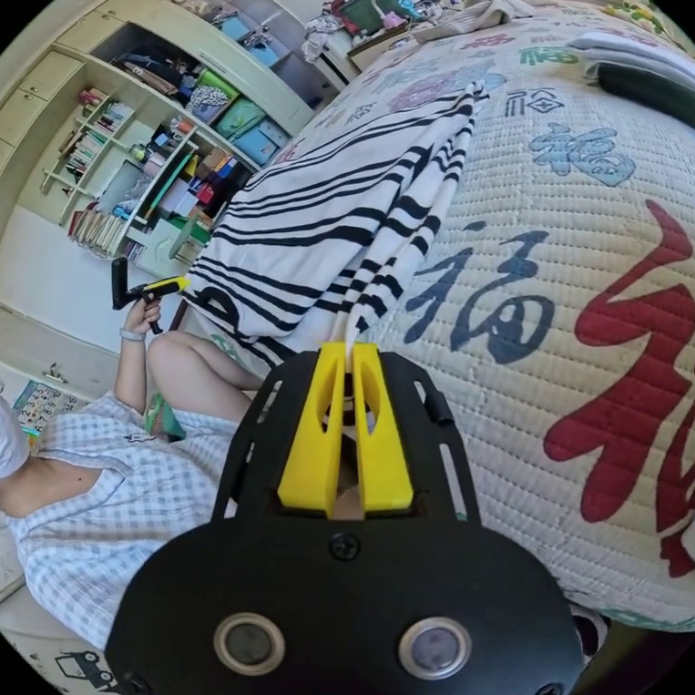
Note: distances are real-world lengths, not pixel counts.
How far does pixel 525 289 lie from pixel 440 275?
6.2 cm

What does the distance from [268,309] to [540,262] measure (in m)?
0.250

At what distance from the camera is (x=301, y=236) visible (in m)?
0.283

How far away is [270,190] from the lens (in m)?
0.416

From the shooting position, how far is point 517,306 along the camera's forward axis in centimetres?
13.0

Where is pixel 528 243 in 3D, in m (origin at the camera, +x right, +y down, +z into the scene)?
(0.120, -0.069, 0.136)

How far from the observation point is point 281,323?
245 millimetres

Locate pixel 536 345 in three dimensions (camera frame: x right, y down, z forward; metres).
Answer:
(0.103, -0.001, 0.117)

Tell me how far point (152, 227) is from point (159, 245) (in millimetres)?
230

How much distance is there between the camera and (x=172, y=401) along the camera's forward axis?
1.912ft

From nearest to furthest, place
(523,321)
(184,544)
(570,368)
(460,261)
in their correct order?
(184,544)
(570,368)
(523,321)
(460,261)

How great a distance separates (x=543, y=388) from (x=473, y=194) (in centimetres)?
16.8

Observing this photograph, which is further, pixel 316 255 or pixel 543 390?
pixel 316 255

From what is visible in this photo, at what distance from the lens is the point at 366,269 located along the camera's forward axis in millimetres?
195

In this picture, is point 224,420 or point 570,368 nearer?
point 570,368

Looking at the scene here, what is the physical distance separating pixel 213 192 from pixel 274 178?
2.270 meters

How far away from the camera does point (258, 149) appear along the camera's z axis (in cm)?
188.5

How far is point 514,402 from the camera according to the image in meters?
0.118

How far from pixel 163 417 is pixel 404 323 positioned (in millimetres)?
1594

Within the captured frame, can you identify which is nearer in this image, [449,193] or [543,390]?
[543,390]

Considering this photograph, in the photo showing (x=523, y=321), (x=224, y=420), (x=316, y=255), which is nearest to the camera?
(x=523, y=321)

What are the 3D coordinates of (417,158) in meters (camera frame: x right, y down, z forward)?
(0.064, -0.171, 0.191)

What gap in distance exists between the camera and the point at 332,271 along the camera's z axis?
0.730 feet
